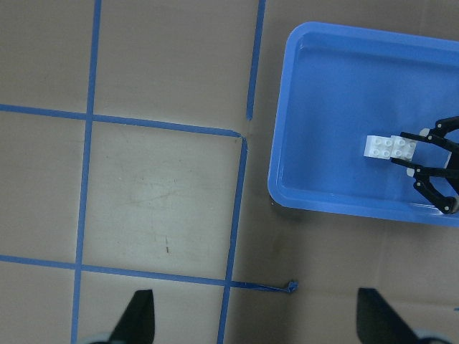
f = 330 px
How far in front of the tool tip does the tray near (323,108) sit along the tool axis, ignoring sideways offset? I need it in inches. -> 14.1
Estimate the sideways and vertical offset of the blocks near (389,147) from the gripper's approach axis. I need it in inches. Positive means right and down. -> [8.7, -2.4]
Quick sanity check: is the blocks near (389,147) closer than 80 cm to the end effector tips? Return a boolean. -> true
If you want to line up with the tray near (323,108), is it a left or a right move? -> right
